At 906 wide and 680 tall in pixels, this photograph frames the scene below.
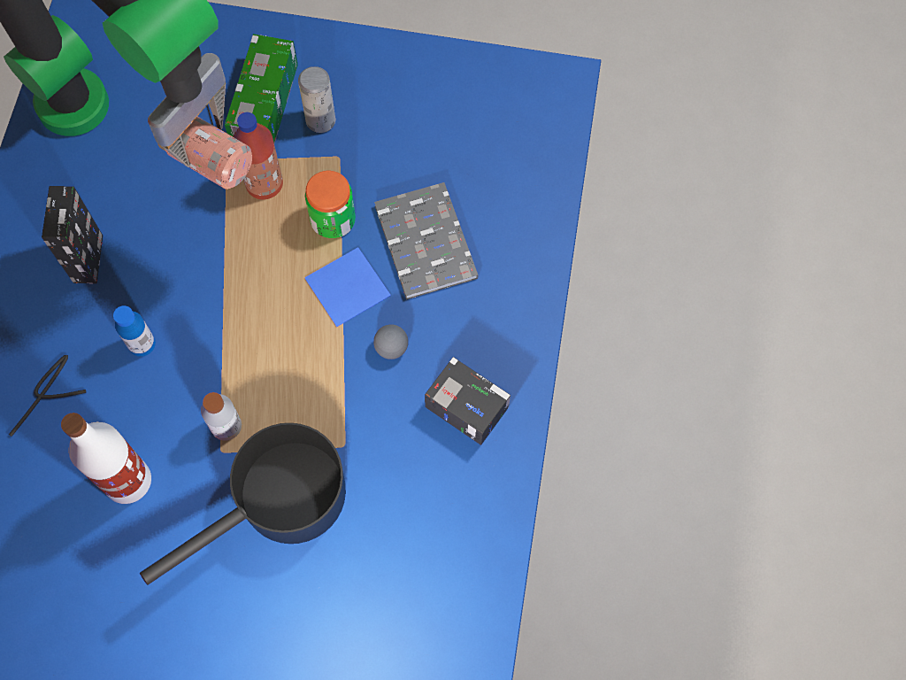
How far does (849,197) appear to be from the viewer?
116.39 inches

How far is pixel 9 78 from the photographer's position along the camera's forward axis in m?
3.055

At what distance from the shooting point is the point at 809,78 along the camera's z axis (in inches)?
121.38

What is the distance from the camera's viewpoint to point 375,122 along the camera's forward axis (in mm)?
2109

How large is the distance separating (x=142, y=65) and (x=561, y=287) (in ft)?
2.674

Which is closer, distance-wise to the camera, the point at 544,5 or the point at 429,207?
the point at 429,207

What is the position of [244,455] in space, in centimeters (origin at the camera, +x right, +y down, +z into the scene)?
(-32.1, 17.8, 181.4)

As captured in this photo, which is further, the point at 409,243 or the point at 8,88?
the point at 8,88

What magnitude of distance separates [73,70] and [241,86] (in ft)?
0.909

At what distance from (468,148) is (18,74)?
0.774 meters

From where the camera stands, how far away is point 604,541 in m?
2.631

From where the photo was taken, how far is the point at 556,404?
9.015 ft

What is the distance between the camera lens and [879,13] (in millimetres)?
3160

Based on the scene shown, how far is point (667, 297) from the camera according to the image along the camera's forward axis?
285.1cm

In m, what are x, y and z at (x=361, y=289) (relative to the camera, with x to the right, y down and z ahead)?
(-0.154, -0.084, 1.987)

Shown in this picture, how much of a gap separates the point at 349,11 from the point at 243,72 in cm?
116.3

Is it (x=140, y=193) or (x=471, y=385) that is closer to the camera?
(x=471, y=385)

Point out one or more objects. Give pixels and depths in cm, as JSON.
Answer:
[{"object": "bottle", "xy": [220, 416], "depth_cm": 180.3}]
